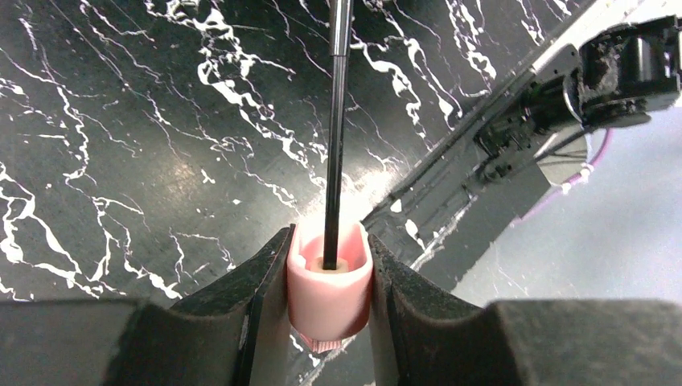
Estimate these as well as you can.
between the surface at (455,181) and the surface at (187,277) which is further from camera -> surface at (455,181)
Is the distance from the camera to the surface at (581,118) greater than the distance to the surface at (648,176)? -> No
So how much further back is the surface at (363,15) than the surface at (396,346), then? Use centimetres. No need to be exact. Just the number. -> 30
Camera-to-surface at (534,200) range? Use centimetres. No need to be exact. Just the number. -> 43
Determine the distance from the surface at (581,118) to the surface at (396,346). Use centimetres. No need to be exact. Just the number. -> 39
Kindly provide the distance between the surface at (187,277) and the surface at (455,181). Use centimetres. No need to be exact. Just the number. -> 30
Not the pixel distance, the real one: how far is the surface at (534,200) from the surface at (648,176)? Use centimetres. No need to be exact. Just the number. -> 21
